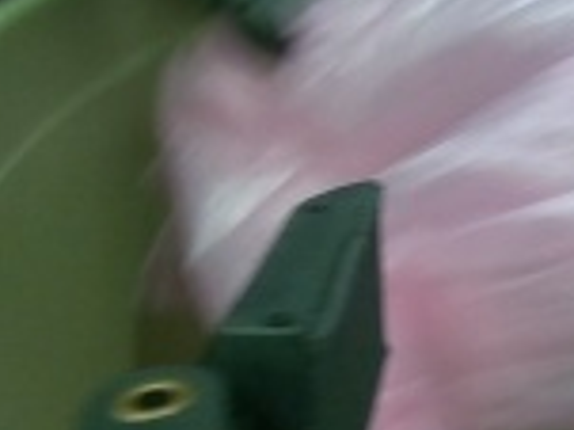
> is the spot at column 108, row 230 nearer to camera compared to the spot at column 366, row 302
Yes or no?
No
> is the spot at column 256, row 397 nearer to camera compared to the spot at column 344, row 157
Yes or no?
Yes
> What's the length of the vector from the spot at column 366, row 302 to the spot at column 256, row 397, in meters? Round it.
Close to 0.02 m.
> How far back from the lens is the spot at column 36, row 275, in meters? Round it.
Roughly 0.25 m.
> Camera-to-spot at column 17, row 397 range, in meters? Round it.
I'd estimate 0.23 m.
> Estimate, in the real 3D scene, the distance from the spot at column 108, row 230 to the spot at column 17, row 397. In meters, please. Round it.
About 0.06 m apart.
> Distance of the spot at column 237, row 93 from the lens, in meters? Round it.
Close to 0.22 m.
